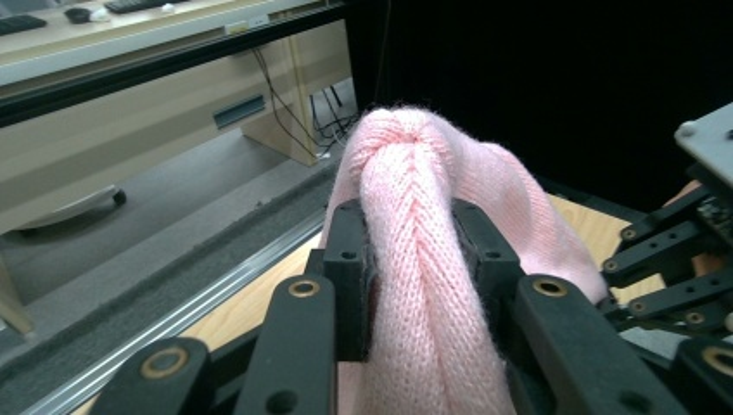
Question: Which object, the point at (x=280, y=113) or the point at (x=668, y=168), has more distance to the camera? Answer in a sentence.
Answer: When the point at (x=280, y=113) and the point at (x=668, y=168) are compared by camera distance, the farther is the point at (x=280, y=113).

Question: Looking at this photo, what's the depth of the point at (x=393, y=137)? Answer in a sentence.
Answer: As far as I can tell, the point at (x=393, y=137) is 10.9 cm from the camera.

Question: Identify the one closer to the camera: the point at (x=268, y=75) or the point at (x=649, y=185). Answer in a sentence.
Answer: Checking the point at (x=268, y=75) against the point at (x=649, y=185), the one with less depth is the point at (x=649, y=185).

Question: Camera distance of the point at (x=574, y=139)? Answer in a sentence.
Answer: The z-distance from the camera to the point at (x=574, y=139) is 108.7 cm.

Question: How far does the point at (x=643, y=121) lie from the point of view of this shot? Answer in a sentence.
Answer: Seen from the camera, the point at (x=643, y=121) lies at a depth of 94.4 cm.

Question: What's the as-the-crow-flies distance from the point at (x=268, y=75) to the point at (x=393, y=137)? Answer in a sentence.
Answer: The 3D distance between the point at (x=268, y=75) and the point at (x=393, y=137) comes to 142.0 cm.

